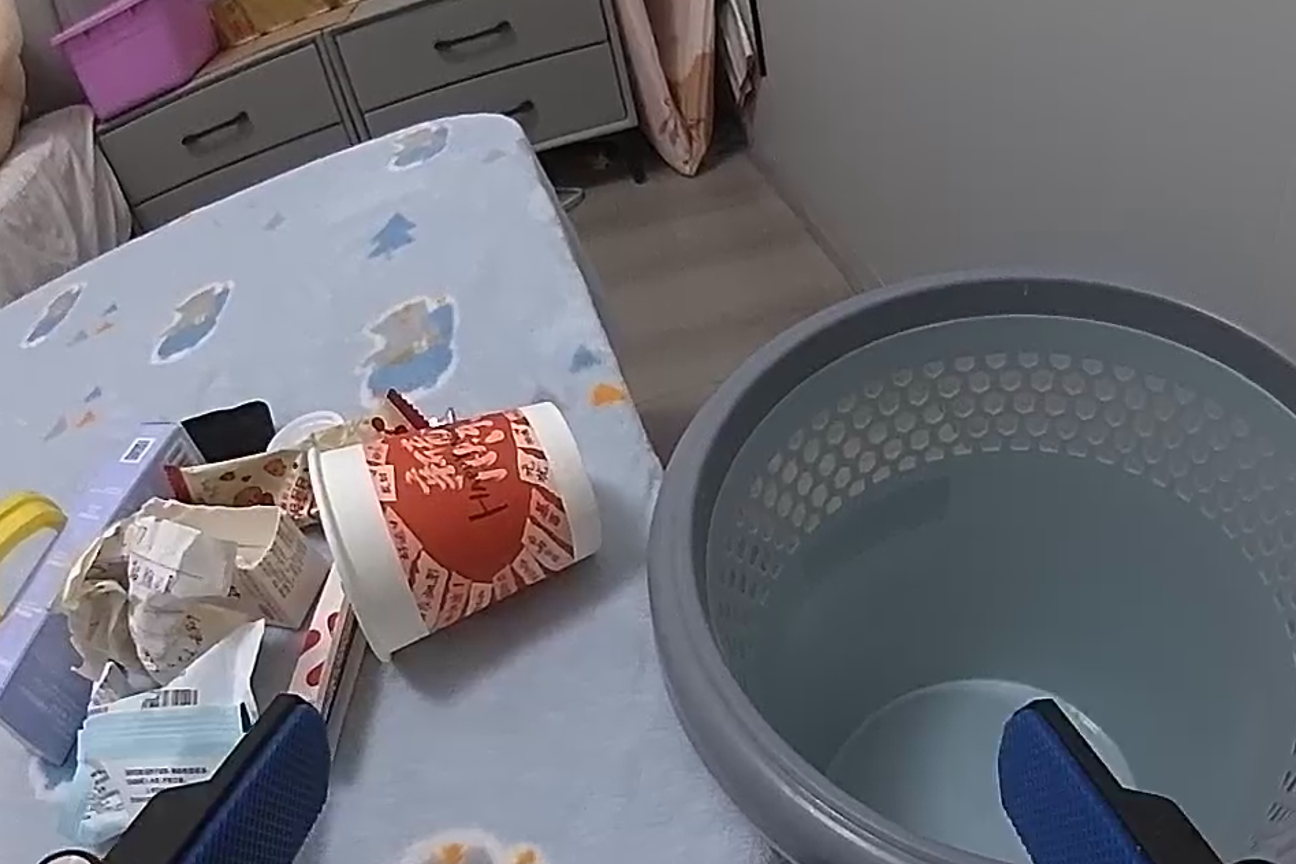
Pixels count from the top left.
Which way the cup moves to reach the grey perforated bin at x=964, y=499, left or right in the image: right.
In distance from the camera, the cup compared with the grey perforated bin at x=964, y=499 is closer.
